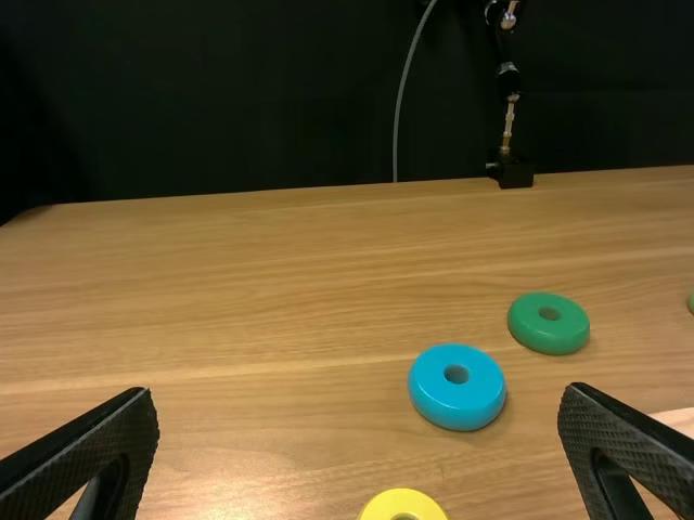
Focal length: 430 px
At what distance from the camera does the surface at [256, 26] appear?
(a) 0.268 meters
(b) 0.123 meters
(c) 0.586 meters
c
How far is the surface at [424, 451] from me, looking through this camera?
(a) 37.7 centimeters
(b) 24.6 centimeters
b
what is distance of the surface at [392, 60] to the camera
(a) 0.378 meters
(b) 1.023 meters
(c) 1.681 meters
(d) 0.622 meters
d
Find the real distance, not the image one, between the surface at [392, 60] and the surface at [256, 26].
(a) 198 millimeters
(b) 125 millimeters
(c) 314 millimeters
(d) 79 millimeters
a
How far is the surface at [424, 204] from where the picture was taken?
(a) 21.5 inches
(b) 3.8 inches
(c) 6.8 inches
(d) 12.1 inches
a
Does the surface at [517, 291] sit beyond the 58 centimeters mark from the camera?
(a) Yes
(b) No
b
